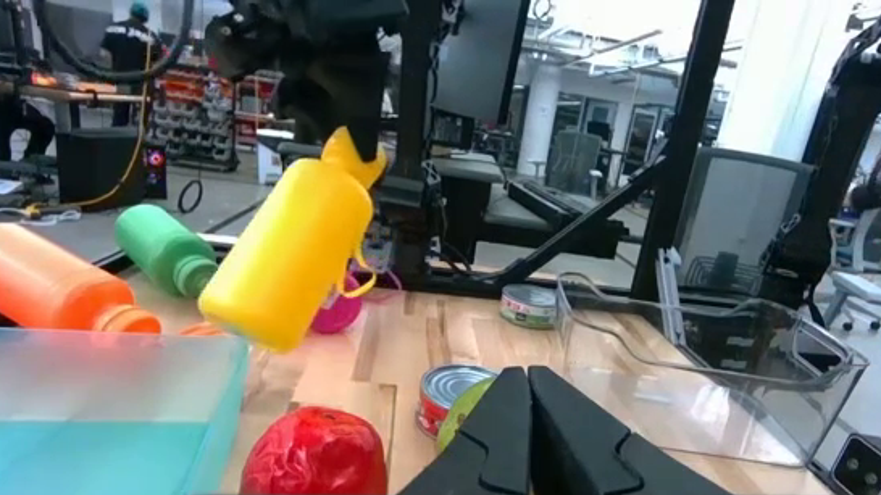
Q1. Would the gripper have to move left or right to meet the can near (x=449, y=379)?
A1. left

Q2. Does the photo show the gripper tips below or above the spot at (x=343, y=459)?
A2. above

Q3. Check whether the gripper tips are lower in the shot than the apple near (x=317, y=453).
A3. no

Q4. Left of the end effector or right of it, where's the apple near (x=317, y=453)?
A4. left

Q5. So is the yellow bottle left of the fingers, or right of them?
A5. left

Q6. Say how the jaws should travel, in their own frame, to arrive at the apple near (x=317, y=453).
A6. left by 9.7 cm, then down by 11.8 cm, then forward by 13.5 cm

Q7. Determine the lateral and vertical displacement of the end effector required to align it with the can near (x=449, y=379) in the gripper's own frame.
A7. left by 3.8 cm, then down by 16.5 cm

